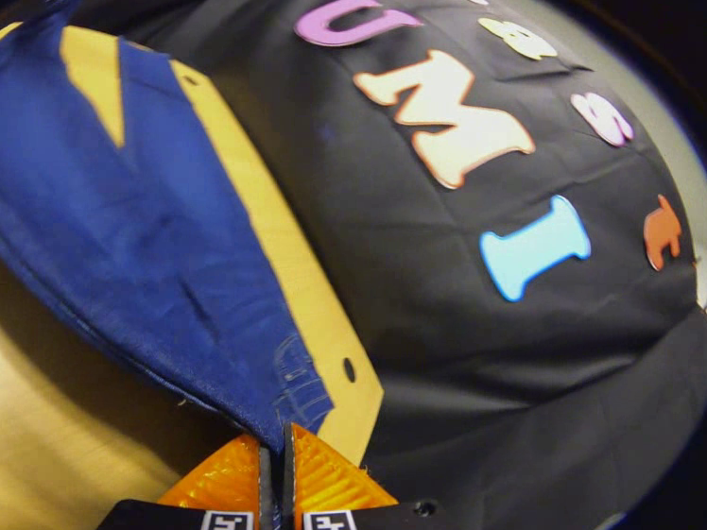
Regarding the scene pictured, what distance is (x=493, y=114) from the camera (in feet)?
1.936

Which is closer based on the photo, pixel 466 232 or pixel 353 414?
pixel 353 414

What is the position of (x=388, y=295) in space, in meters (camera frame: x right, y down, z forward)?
(0.082, 0.076, 0.683)

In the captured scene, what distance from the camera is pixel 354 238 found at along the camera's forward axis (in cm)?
68.0

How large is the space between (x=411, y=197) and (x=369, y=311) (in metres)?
0.307

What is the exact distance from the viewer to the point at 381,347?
71.4 cm

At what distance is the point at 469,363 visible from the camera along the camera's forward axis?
0.688 m

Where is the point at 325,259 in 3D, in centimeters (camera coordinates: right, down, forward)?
(-6.5, -1.5, 71.0)

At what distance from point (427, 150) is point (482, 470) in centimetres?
87.6

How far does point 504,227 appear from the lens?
62.6 centimetres

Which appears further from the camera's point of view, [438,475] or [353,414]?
[438,475]

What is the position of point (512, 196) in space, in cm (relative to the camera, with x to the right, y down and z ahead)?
(37.5, -18.6, 61.6)

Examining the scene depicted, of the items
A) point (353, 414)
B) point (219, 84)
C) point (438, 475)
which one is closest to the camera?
point (353, 414)

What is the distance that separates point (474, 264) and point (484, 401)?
0.429 metres

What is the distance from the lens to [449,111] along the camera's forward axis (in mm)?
598

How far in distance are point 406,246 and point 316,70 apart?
21.30 inches

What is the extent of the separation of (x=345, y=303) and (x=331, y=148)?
412 millimetres

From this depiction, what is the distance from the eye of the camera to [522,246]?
0.623 m

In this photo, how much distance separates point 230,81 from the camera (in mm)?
671

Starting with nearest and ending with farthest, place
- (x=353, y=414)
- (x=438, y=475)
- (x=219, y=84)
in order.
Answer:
1. (x=353, y=414)
2. (x=438, y=475)
3. (x=219, y=84)

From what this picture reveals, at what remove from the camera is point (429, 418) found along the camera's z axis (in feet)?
2.359
